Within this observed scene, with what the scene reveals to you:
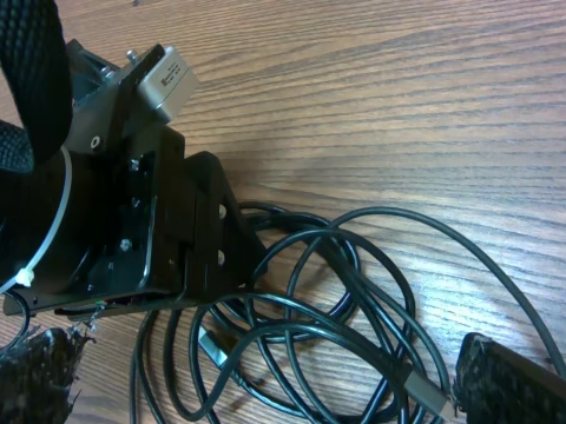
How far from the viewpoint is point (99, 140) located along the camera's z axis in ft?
0.508

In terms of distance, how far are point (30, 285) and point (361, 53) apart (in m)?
0.248

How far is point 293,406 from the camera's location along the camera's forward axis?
20.8 centimetres

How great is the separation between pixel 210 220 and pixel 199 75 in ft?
0.722

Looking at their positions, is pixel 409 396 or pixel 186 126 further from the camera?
pixel 186 126

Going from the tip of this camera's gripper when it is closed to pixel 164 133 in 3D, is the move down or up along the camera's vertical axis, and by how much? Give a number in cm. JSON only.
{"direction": "up", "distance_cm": 6.5}

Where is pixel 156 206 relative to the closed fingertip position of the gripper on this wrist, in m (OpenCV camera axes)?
(-0.042, -0.036, 0.039)

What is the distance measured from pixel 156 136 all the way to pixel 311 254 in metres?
0.125

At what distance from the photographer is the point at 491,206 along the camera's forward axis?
0.206 m

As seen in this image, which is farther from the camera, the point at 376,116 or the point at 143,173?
the point at 376,116

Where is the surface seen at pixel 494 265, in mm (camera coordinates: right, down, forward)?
(104, 27, 191)

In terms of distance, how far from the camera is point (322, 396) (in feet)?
0.676

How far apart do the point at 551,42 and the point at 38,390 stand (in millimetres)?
287

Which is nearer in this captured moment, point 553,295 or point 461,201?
point 553,295

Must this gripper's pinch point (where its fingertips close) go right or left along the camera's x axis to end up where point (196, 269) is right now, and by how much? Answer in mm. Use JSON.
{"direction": "left", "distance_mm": 31}

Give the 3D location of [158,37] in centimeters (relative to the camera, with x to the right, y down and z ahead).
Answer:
(-12.5, -17.6, 38.0)

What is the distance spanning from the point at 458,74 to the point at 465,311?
5.68 inches

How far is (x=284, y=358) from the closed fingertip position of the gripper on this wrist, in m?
0.136

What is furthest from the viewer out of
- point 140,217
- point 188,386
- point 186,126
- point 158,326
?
point 186,126

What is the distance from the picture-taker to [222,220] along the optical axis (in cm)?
18.1

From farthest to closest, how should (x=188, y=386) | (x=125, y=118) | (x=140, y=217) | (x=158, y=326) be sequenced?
1. (x=158, y=326)
2. (x=188, y=386)
3. (x=125, y=118)
4. (x=140, y=217)

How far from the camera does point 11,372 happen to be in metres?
0.069

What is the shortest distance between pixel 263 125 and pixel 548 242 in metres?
0.192

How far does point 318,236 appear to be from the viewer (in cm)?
22.0

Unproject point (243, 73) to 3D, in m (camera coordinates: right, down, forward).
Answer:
(-0.033, -0.114, 0.314)

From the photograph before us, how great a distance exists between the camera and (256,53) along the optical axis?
0.317 m

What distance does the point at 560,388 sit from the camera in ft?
0.219
